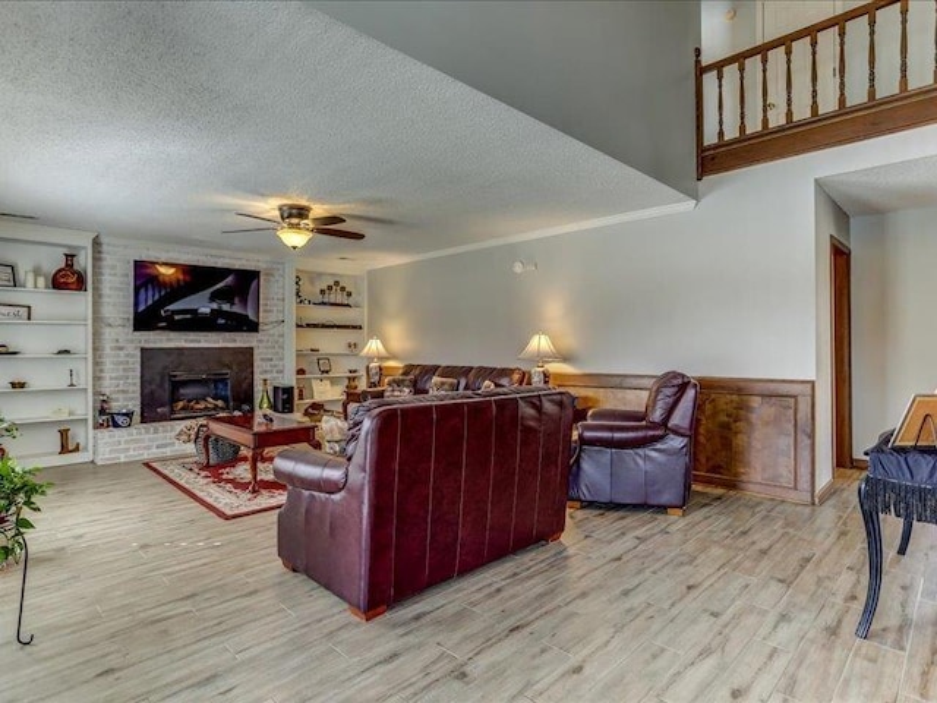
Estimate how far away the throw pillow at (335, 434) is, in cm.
375.8
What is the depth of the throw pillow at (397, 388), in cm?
681.2
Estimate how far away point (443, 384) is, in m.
6.402
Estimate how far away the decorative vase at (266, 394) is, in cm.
533.2
